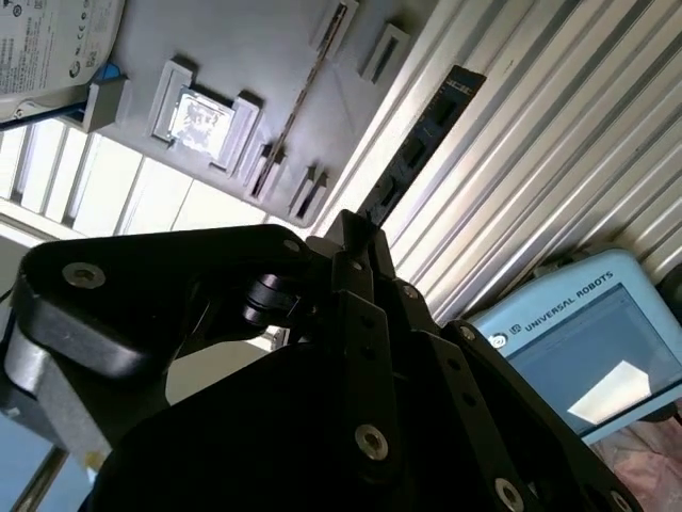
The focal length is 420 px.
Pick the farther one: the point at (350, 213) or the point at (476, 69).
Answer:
the point at (476, 69)
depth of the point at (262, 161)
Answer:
about 28.9 cm
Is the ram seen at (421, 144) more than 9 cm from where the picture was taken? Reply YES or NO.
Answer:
YES
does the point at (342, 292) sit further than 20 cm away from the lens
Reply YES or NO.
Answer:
NO
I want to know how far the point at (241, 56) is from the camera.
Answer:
about 27.5 cm
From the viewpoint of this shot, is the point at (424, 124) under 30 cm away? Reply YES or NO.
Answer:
YES
